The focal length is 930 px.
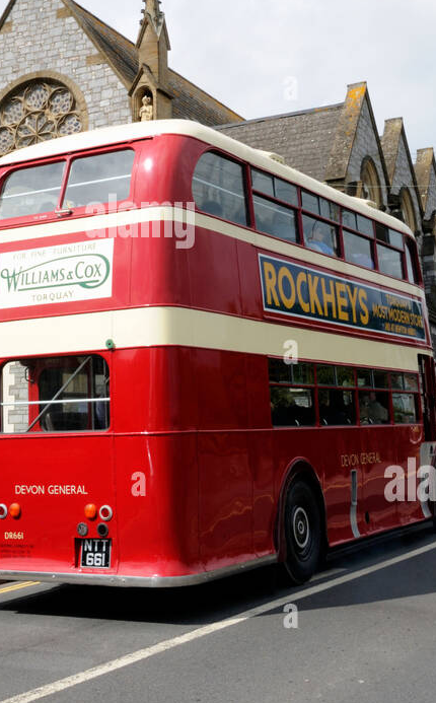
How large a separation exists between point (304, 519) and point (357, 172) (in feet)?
57.9

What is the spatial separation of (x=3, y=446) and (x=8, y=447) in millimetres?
73

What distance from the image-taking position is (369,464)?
39.4 feet

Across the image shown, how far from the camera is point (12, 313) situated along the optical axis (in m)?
8.83

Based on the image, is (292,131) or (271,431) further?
(292,131)

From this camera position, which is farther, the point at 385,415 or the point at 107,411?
the point at 385,415

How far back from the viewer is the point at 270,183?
1002cm

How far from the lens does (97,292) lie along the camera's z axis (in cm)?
832

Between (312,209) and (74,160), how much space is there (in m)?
3.30

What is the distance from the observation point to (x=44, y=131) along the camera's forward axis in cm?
2433

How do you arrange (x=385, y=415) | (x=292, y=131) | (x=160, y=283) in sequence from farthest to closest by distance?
(x=292, y=131)
(x=385, y=415)
(x=160, y=283)

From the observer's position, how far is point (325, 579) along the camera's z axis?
10.4 metres

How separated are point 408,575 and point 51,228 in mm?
5406

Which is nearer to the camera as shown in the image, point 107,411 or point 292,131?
point 107,411

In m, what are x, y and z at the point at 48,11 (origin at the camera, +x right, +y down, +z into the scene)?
(-4.72, -9.49, 24.95)

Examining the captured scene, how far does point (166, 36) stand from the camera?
23264 millimetres

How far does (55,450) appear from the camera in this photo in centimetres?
861

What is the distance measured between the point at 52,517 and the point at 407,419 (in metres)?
6.38

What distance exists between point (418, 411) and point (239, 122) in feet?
61.0

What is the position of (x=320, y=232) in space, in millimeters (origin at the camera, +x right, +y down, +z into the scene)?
(1224, -1423, 11121)

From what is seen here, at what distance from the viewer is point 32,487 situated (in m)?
8.71

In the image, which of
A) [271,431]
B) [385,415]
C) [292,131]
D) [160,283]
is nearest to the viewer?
[160,283]

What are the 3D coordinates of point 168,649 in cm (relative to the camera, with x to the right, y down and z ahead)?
(-39, 227, 731)
